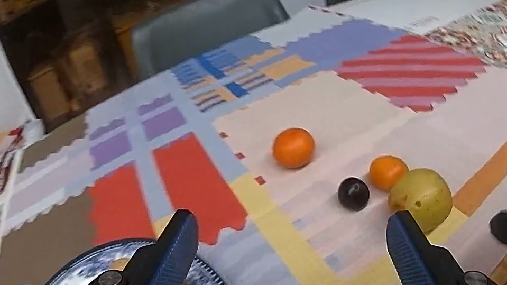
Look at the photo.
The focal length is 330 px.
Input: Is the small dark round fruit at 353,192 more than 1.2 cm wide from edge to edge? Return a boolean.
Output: true
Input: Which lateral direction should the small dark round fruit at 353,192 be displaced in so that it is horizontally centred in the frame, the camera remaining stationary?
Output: left
